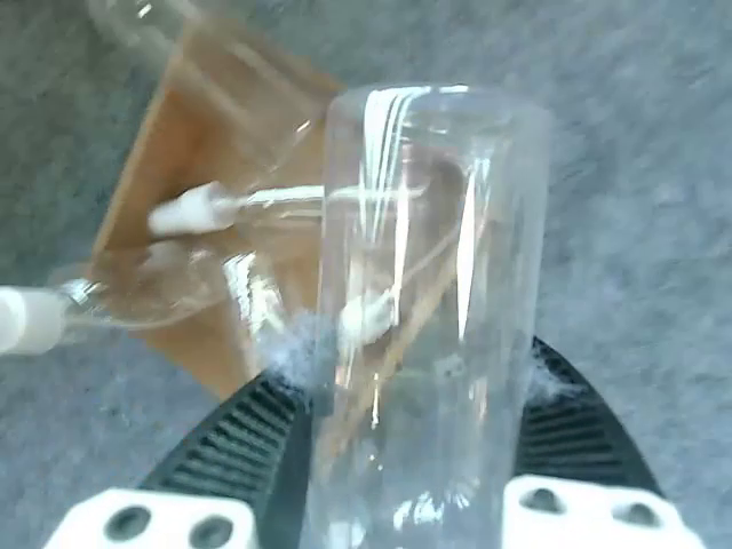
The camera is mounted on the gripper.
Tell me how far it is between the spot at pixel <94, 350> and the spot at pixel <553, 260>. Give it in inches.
The distance is about 10.5 in.
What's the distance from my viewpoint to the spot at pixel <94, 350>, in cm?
31.2 cm, roughly.
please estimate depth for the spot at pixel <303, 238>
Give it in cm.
Close to 26.2 cm.
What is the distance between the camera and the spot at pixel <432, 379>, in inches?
It's about 4.4 in away.
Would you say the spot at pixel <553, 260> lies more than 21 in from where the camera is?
No.
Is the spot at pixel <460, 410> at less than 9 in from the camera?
Yes.
